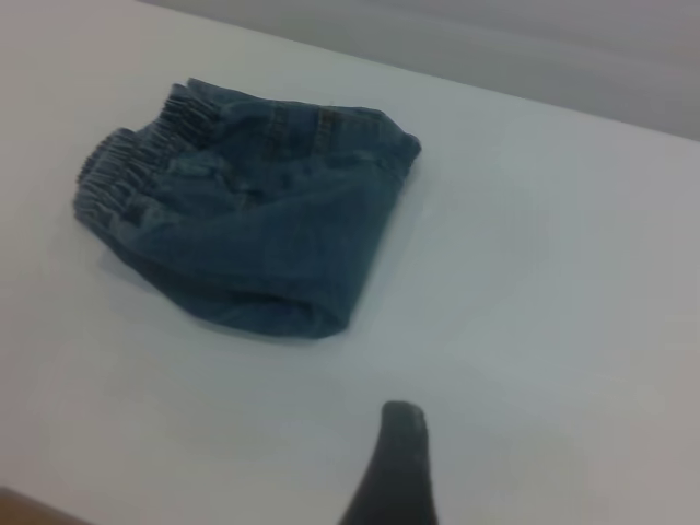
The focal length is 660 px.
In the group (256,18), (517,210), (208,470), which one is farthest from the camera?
(256,18)

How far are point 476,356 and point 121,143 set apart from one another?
333 millimetres

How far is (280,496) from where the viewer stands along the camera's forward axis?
1.471ft

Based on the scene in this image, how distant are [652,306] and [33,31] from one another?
722 mm

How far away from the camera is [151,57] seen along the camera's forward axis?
2.501 feet

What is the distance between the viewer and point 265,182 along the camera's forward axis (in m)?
0.590

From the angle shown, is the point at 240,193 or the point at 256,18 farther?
the point at 256,18

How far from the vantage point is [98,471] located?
1.491ft

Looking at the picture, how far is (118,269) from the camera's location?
22.15 inches

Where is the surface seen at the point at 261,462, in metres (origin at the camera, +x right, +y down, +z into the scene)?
(-0.056, 0.134, 0.462)

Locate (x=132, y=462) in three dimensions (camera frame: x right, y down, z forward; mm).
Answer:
(-144, 133, 460)

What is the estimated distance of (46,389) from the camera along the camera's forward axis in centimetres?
49.1

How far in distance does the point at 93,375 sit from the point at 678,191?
559 millimetres

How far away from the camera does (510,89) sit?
0.824 meters

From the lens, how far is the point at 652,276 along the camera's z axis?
22.97 inches

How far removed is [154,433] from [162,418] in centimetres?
1.2

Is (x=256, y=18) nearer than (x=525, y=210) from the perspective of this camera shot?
No

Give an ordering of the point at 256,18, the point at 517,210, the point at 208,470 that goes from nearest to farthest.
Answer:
1. the point at 208,470
2. the point at 517,210
3. the point at 256,18

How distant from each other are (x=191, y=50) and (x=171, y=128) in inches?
9.14

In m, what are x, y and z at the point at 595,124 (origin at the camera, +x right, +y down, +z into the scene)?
(0.271, -0.156, 0.723)

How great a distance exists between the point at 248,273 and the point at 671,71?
21.86 inches

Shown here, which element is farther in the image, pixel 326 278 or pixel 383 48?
pixel 383 48

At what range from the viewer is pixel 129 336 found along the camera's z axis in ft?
1.712
